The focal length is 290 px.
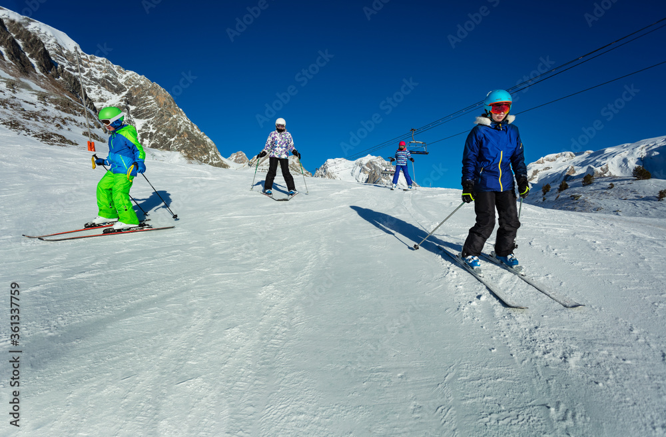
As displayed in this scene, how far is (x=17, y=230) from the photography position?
4.38 metres

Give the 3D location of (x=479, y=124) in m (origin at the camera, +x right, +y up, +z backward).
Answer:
(1.75, 1.12, -3.46)

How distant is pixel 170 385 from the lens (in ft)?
5.42

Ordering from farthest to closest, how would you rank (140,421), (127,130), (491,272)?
(127,130) > (491,272) > (140,421)

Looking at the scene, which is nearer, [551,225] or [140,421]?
[140,421]

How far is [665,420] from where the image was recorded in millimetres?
1425

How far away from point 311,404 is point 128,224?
4.66 meters

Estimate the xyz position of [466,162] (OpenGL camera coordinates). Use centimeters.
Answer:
(161, 68, -350)

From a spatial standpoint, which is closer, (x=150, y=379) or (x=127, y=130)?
(x=150, y=379)

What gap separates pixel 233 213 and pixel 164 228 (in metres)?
1.58

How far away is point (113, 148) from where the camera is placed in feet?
16.0

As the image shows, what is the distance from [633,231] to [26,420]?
23.7ft

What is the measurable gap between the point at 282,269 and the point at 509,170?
2.95 metres

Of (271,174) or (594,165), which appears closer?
(271,174)

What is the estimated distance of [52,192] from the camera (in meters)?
6.71

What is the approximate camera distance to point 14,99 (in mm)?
25406

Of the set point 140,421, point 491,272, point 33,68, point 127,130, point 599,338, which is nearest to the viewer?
point 140,421

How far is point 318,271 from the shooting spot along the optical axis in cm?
341

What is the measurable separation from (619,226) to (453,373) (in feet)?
18.0

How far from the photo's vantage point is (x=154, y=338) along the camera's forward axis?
2.04 m

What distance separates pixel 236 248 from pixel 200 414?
280 centimetres

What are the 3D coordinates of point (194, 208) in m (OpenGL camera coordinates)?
(-3.25, 0.23, -6.83)

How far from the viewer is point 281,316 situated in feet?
7.94
